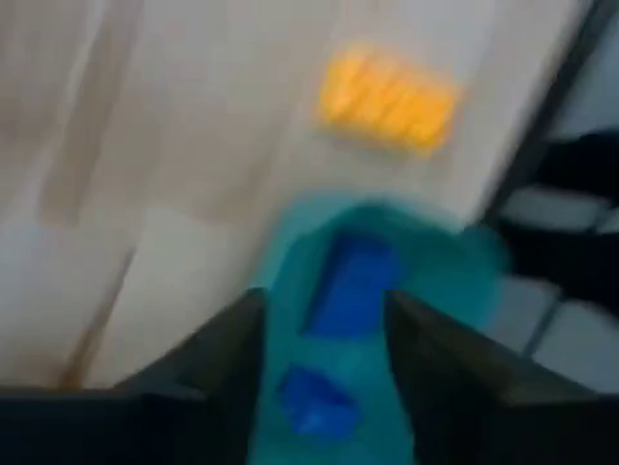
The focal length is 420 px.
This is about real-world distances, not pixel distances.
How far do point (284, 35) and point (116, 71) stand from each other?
0.262 feet

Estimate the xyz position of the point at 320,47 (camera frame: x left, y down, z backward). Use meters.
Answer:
(-0.005, -0.094, -0.212)

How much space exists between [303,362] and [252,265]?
0.069 m

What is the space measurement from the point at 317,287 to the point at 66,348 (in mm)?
130

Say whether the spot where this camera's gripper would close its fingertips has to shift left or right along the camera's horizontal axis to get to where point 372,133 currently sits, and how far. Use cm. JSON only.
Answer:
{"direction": "right", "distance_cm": 2.7}

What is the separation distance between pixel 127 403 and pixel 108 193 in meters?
0.176

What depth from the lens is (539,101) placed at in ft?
0.945

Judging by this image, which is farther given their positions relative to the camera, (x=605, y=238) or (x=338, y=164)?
(x=605, y=238)

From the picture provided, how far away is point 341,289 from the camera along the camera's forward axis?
222 mm

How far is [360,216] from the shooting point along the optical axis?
222 millimetres

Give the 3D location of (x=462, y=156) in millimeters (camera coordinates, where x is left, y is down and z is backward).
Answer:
(-98, -48, -272)

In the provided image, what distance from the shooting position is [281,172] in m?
0.222

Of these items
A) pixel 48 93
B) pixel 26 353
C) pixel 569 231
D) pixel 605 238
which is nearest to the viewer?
pixel 48 93

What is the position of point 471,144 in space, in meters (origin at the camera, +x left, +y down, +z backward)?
(-0.104, -0.057, -0.273)

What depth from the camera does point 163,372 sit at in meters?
0.061

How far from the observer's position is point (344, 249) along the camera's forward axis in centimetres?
22.0

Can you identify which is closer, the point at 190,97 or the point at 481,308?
the point at 190,97

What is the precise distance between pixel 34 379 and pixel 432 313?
0.654 ft

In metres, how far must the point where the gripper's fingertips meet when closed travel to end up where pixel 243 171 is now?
0.121

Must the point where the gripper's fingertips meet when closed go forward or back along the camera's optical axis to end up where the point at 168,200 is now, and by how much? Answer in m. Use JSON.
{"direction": "forward", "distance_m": 0.090}

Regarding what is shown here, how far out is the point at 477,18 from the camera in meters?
0.248

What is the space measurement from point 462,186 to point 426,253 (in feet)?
0.250

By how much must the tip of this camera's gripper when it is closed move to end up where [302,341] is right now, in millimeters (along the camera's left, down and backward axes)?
(10, 44, -134)

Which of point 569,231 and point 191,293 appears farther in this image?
point 569,231

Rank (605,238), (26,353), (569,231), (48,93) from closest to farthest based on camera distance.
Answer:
(48,93) → (26,353) → (605,238) → (569,231)

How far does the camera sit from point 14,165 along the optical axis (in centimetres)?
16.9

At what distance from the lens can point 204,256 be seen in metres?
0.216
